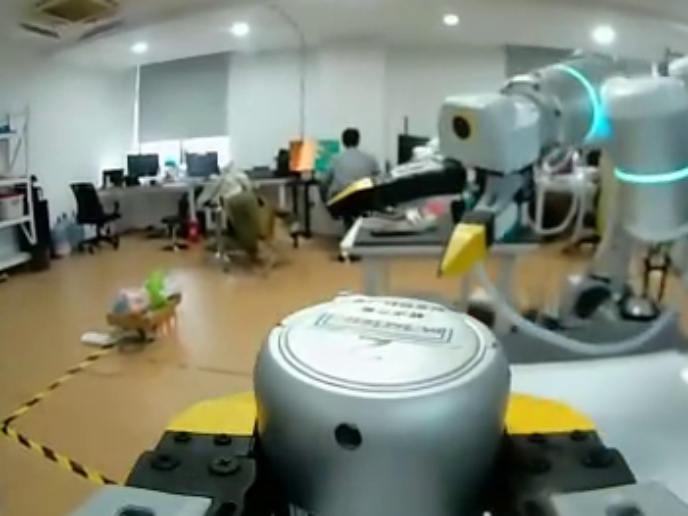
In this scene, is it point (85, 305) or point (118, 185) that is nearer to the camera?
point (85, 305)

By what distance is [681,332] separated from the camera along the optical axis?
1.770 feet

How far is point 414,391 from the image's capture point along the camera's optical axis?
6.3 cm

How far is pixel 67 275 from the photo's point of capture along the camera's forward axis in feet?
11.40

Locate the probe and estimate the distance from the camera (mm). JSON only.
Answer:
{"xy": [383, 477], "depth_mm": 65}

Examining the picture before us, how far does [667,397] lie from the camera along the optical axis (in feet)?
1.28

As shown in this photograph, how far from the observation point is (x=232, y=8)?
341.3 cm

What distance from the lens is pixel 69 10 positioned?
2827 millimetres

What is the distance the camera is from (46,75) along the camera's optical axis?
145.80 inches

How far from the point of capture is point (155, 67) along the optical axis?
472.6 centimetres

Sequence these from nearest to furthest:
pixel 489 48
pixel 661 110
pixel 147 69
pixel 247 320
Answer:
pixel 661 110
pixel 247 320
pixel 489 48
pixel 147 69

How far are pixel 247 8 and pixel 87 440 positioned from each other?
380.2 cm

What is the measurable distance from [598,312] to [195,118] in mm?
4881

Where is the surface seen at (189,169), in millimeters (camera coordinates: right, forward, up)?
(-1953, 4863, 1056)

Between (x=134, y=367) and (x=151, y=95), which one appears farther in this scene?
(x=151, y=95)

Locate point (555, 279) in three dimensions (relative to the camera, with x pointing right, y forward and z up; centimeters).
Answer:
(173.5, 311.9, -20.9)

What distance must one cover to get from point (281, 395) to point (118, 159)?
19.635ft

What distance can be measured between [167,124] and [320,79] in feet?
6.88
